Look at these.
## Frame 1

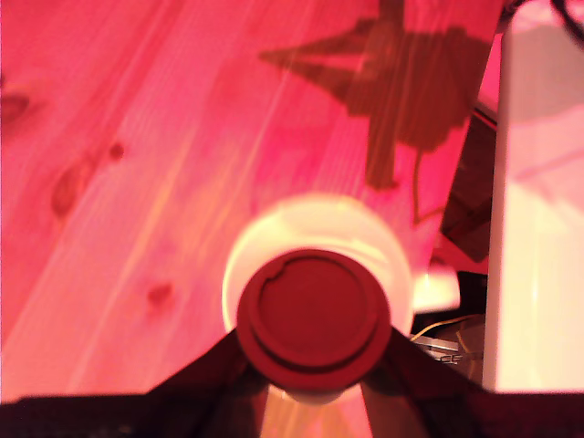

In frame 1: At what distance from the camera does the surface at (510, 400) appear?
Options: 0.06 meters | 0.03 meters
0.06 meters
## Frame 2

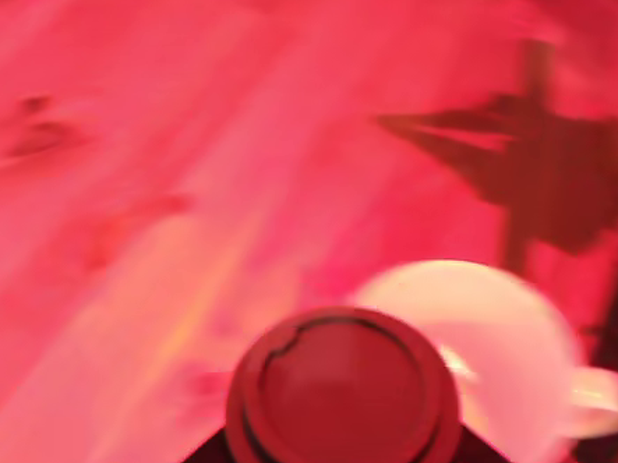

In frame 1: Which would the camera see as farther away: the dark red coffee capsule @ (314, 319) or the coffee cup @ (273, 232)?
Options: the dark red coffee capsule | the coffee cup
the coffee cup
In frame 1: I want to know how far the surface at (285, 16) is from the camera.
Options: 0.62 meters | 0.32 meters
0.32 meters
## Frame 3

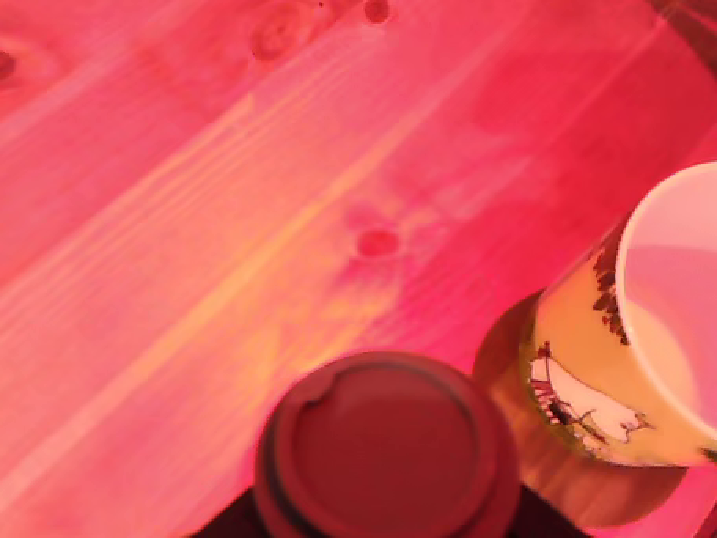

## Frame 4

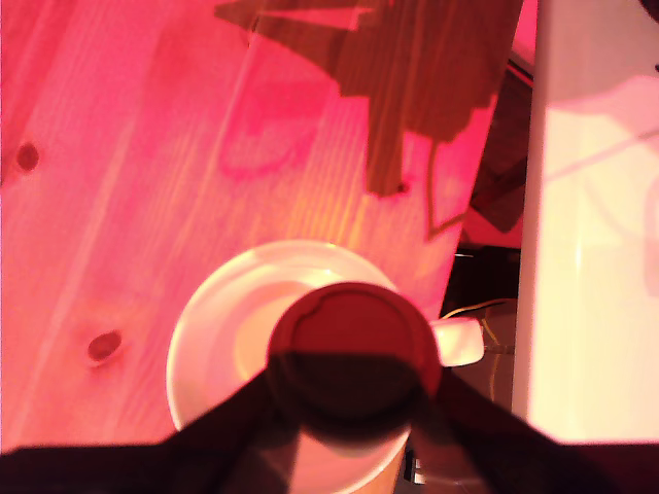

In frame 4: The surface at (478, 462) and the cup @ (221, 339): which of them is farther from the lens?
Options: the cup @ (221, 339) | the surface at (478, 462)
the cup @ (221, 339)
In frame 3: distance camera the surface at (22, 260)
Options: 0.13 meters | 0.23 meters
0.23 meters
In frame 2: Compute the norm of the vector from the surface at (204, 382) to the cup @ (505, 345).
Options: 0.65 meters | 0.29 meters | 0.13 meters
0.13 meters
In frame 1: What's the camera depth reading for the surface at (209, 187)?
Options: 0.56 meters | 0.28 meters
0.28 meters
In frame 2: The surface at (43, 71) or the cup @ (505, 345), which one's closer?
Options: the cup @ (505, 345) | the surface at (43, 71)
the cup @ (505, 345)
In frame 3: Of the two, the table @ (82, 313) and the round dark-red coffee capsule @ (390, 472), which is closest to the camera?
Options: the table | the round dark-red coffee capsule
the round dark-red coffee capsule
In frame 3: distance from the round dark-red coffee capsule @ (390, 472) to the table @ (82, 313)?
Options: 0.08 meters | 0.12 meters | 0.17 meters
0.17 meters
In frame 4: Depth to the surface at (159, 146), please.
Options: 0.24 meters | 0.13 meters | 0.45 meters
0.24 meters
